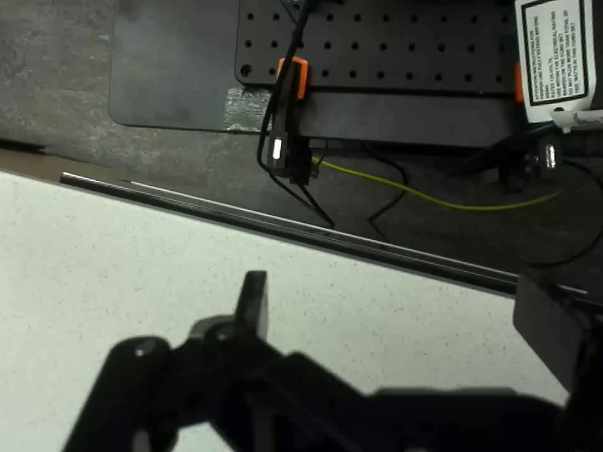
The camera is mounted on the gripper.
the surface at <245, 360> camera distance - 0.104 metres
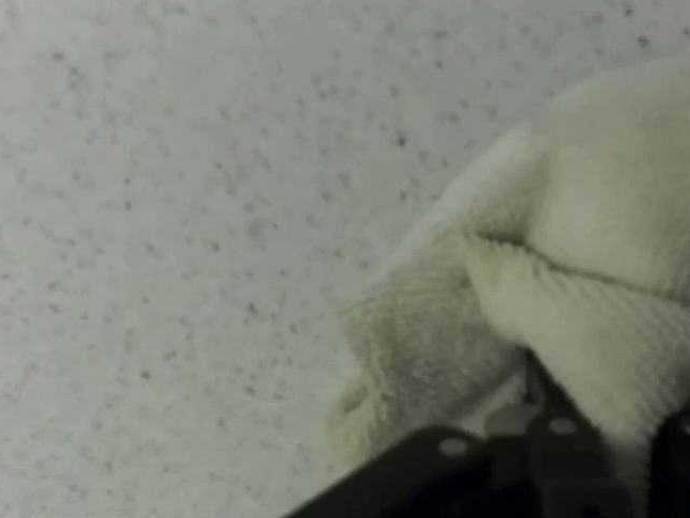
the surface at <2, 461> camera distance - 0.198 metres
